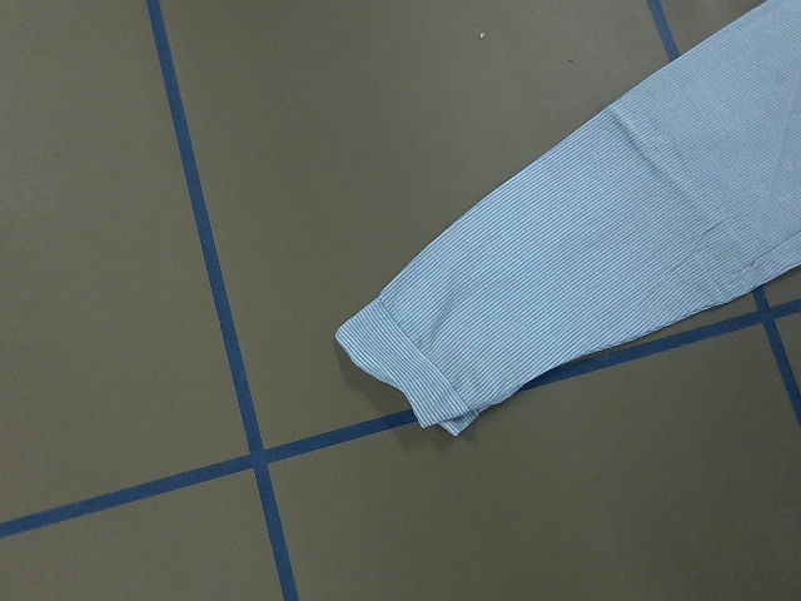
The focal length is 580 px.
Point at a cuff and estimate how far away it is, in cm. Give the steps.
Pixel: (371, 337)
Edges: (354, 316), (443, 421)
Apparent span = sqrt((443 - 354)^2 + (421 - 316)^2) = 138 px
True span ≈ 10.0 cm
Depth = focal length * true span / apparent span = 580 * 10.0 / 138 = 42.0 cm
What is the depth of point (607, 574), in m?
0.42
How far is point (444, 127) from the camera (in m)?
0.46
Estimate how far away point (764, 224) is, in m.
0.46
